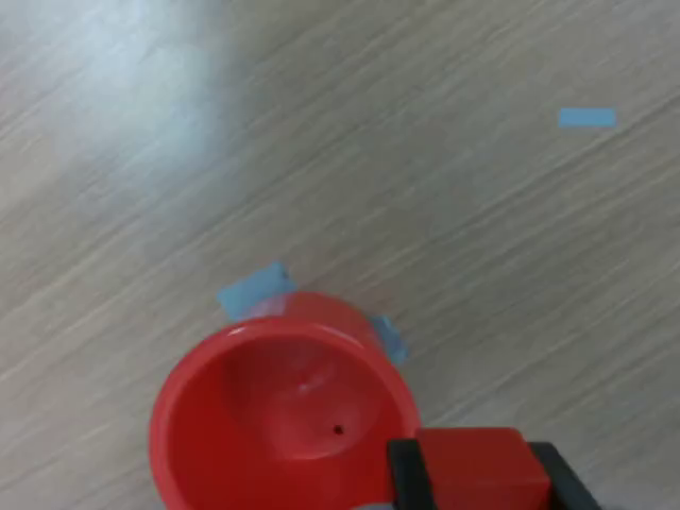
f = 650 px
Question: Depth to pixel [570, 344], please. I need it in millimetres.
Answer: about 294 mm

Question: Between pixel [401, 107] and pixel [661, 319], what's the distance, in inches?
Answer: about 5.9 in

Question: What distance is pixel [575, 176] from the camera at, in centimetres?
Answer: about 28.0 cm

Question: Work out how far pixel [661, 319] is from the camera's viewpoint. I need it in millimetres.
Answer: about 291 mm

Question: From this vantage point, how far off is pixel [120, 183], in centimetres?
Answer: about 28.5 cm

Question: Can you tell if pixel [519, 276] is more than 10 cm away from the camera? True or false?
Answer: true

